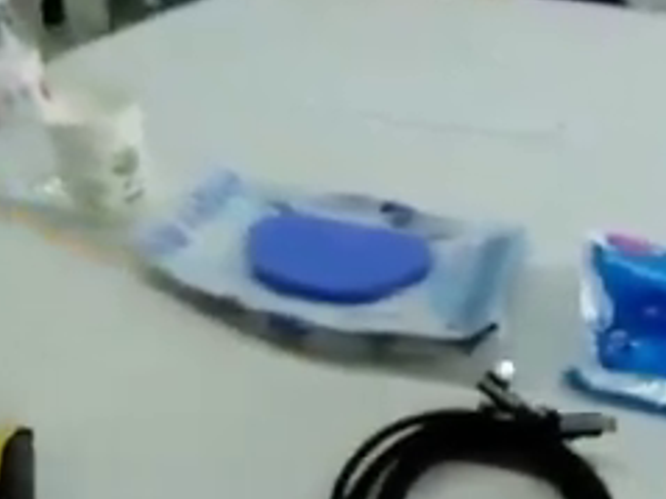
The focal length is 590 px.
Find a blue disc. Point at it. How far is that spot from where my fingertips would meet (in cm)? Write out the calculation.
Where the fingertips would meet: pixel (394, 419), depth ≈ 12.8 cm
Blue disc: pixel (307, 257), depth ≈ 32.7 cm
Forward = object depth - fingertip depth = 32.7 - 12.8 = 19.9 cm
Right of the fingertips ≈ -3.2 cm
Down from the fingertips ≈ -1.1 cm
Straight-line distance = sqrt(forward^2 + right^2 + down^2) = sqrt(19.9^2 + (-3.2)^2 + (-1.1)^2) = 20.2 cm
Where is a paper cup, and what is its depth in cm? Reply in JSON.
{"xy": [96, 126], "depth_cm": 35.2}
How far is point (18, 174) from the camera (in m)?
0.43
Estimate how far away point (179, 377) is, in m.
0.27
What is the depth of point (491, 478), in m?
0.21
